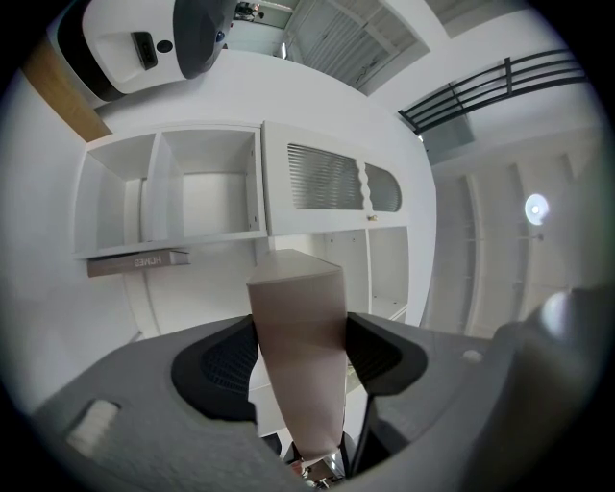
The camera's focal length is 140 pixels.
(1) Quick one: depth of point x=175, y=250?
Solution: 314 mm.
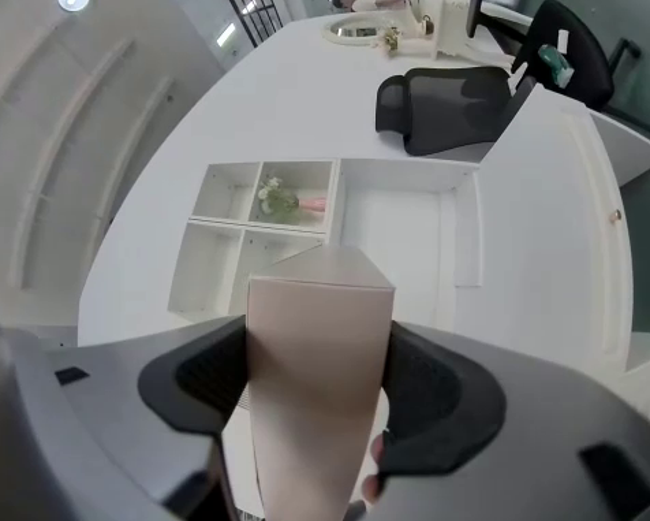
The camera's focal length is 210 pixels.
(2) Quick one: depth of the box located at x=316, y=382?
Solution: 86 mm.
